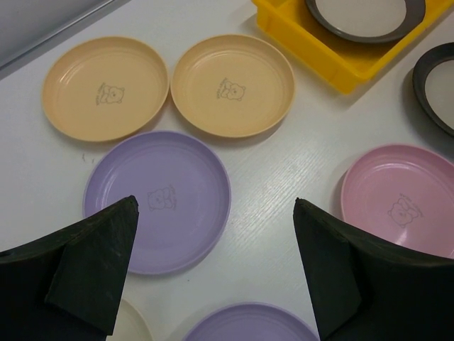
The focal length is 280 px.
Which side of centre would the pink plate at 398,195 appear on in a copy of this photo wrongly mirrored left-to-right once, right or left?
left
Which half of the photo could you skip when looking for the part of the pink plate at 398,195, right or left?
left
